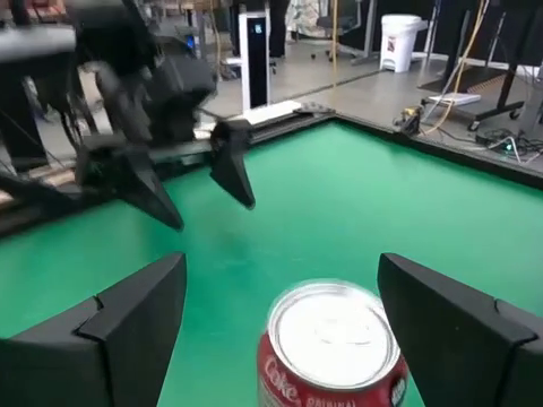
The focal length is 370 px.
Of the surface at x=78, y=334 and the surface at x=415, y=33, the camera is closer to the surface at x=78, y=334.
Of the surface at x=446, y=208 and the surface at x=248, y=301, the camera is closer to the surface at x=248, y=301.
Of the surface at x=391, y=357 and the surface at x=404, y=97, the camera is closer to the surface at x=391, y=357.
